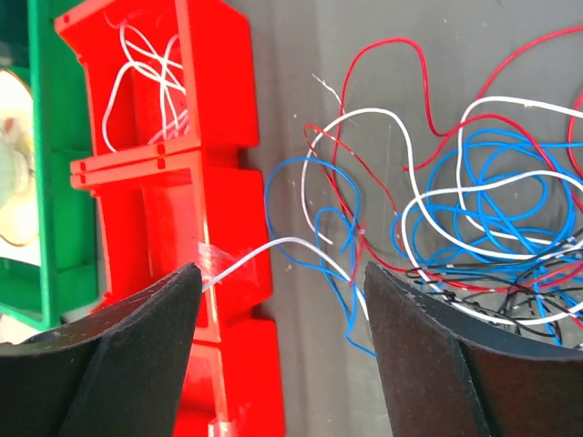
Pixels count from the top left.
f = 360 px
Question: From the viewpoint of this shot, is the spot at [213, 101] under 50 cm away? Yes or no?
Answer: yes

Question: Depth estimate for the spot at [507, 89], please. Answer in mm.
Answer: It's about 200 mm away.

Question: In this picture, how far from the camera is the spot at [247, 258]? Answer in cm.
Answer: 25 cm or so.

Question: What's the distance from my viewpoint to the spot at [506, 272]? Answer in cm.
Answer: Around 20 cm.

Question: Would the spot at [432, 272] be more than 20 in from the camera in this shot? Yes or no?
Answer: no

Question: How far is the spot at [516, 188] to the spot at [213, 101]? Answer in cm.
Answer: That's roughly 19 cm.

